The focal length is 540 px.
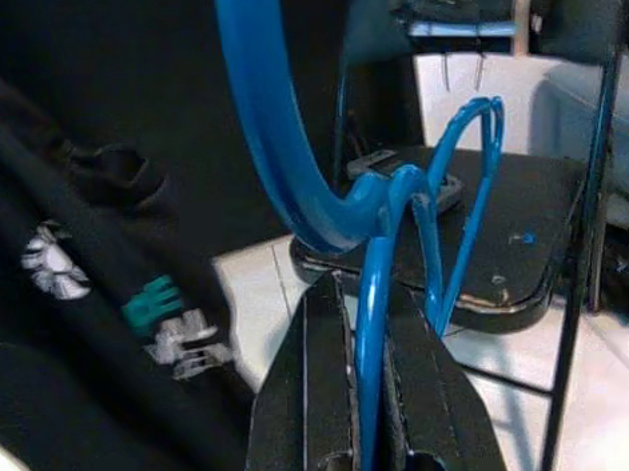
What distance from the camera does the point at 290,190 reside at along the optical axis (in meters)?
0.065

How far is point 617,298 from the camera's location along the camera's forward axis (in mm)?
970

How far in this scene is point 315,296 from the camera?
9.3 cm

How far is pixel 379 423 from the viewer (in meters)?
0.076

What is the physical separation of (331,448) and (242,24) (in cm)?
5.1

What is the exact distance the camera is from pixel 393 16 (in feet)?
2.640

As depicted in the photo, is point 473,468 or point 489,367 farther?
point 489,367

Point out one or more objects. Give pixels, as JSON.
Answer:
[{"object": "hanger", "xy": [378, 223]}]

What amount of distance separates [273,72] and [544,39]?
761mm

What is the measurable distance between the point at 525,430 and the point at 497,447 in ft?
2.961

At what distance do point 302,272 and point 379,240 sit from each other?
67.6cm

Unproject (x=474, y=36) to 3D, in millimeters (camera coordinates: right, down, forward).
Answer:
(228, -287, 764)

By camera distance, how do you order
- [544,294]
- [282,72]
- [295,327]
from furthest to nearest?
1. [544,294]
2. [295,327]
3. [282,72]

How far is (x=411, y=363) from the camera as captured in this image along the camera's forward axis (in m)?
0.080

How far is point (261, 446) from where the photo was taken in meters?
0.069

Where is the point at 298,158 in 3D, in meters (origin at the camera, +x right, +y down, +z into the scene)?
(-0.002, -0.009, 0.062)

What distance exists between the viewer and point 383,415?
0.076 meters

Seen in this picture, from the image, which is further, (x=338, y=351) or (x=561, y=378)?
(x=561, y=378)
